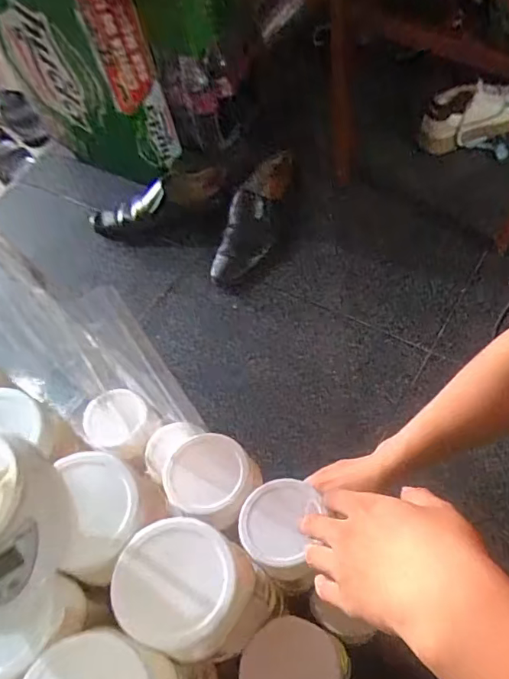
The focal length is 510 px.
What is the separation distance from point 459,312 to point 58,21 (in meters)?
0.82

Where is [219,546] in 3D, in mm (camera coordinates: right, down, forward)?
(-26, 157, 358)

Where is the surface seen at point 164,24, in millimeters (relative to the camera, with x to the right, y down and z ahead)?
(-158, -575, 1168)

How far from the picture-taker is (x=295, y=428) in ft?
2.75

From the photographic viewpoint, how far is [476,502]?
722 millimetres

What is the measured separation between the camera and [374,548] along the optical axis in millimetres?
257

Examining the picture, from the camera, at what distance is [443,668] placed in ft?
0.64

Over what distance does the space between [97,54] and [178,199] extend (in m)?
0.25

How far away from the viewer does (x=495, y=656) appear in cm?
18.4

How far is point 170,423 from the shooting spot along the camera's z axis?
71.6cm

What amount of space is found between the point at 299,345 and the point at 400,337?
18.0cm

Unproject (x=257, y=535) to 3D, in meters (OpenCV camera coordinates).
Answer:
(0.003, 0.203, 0.485)

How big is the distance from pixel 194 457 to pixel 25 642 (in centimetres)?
24.9

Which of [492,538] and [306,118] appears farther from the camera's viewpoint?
[306,118]

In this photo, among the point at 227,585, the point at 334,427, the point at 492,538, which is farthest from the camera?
the point at 334,427

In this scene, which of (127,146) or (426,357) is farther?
(127,146)

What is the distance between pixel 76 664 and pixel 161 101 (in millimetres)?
1075

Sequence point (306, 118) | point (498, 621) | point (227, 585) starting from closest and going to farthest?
point (498, 621), point (227, 585), point (306, 118)

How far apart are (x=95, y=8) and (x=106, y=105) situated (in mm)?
160

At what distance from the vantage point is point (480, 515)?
2.322ft

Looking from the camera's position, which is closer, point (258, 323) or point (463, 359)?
point (463, 359)

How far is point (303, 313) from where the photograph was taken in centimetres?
96.2

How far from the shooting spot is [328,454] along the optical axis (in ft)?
2.64
